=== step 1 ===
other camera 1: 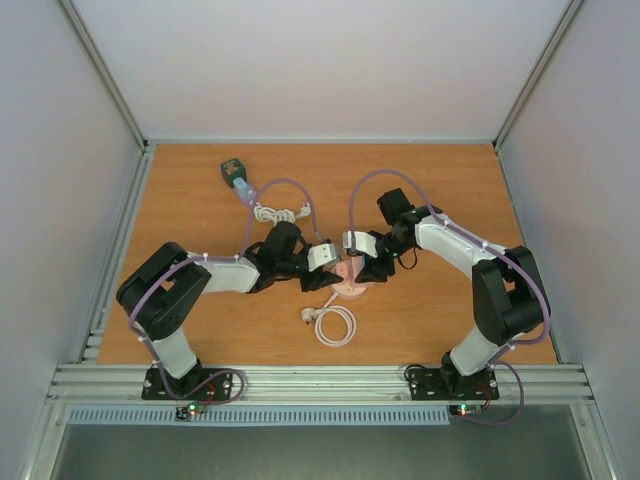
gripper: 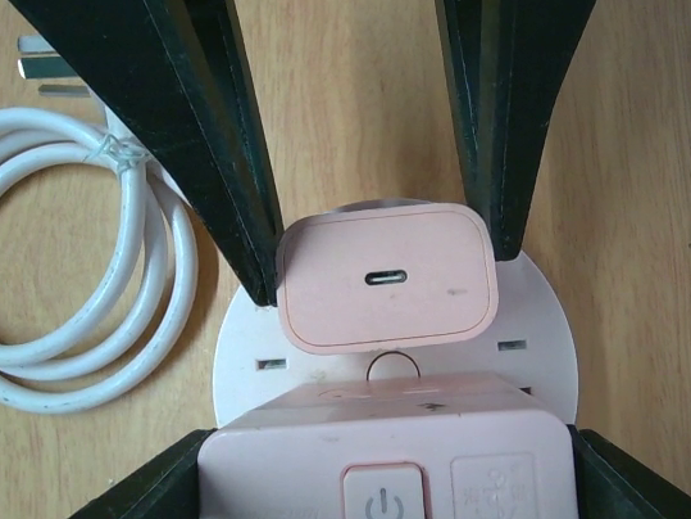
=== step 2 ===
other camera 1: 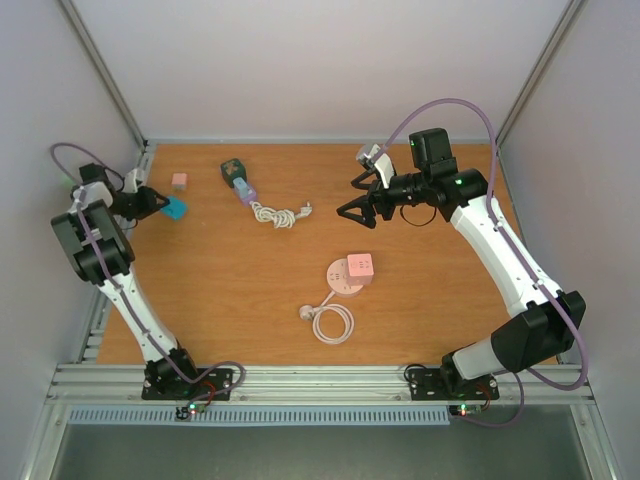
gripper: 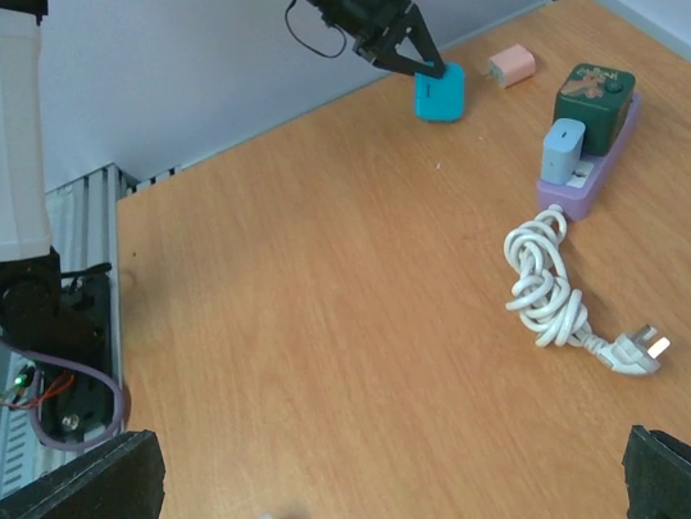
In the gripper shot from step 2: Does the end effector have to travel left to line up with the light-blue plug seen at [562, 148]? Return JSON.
{"result": false}
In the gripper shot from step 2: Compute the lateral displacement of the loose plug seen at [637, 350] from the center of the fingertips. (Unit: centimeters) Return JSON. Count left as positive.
{"left_cm": -17.6}
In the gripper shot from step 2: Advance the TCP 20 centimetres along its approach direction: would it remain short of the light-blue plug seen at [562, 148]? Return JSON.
{"result": true}
